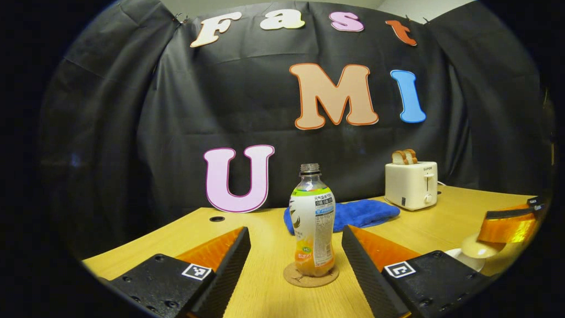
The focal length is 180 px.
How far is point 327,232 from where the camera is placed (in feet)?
0.656

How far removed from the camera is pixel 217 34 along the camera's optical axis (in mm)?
665

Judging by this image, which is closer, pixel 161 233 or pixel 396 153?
pixel 161 233

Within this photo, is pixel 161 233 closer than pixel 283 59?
Yes

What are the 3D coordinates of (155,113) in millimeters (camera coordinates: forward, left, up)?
(619, 579, 223)

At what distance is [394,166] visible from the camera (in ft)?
1.645

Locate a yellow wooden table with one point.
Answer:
(274, 302)

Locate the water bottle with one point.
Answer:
(313,220)

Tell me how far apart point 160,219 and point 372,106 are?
3.609 feet

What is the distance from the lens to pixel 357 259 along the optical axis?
9.6 cm

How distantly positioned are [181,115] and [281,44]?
576 mm

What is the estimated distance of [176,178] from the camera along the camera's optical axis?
0.645m

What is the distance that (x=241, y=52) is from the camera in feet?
2.159

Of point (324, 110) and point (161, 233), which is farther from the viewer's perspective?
point (324, 110)

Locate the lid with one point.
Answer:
(476, 247)

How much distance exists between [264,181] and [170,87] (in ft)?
2.159

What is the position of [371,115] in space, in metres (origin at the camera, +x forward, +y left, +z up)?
(0.627, -0.360, 0.198)

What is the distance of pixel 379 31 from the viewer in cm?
63.3

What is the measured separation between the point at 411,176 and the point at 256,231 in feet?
1.548

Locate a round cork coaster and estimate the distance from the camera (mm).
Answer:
(310, 276), 219 mm

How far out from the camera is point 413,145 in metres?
0.618
